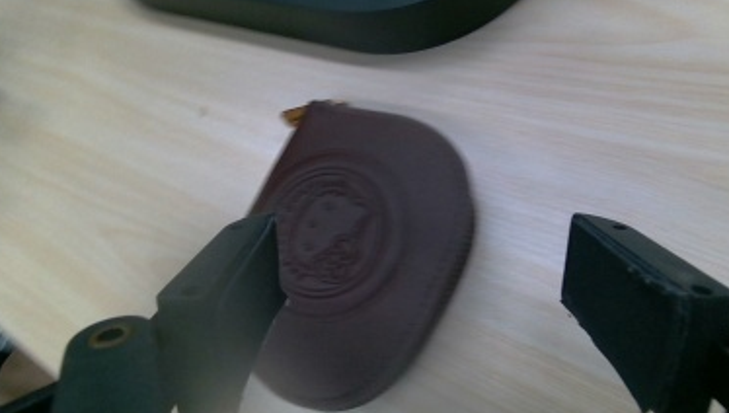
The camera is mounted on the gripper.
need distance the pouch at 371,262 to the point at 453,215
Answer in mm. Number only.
32
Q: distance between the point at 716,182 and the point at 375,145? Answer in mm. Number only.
118
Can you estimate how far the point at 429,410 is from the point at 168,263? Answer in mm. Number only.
140
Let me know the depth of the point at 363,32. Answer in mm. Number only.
186
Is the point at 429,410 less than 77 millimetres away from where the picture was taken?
no
